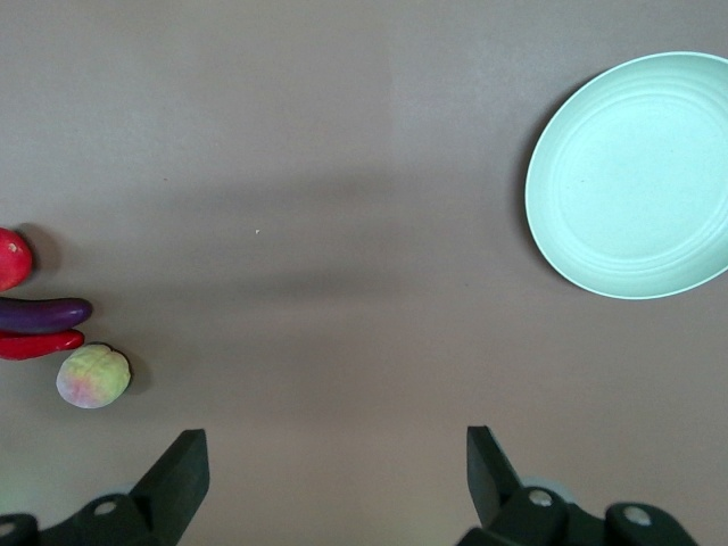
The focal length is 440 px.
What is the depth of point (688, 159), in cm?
41.1
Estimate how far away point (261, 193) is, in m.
0.484
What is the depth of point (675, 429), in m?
0.499
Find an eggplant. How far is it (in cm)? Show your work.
Position in the image: (21, 315)
Edge pixels: (46, 299), (46, 332)
Span in the image = 332 - 299 = 33 px
Real span ~ 4.1 cm
Depth = focal length * real span / span in the image = 440 * 4.1 / 33 = 54.7 cm
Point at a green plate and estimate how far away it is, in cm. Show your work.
Position in the image: (628, 179)
Edge pixels: (626, 63), (626, 297)
Span in the image = 297 - 63 = 234 px
Real span ~ 22.0 cm
Depth = focal length * real span / span in the image = 440 * 22.0 / 234 = 41.4 cm
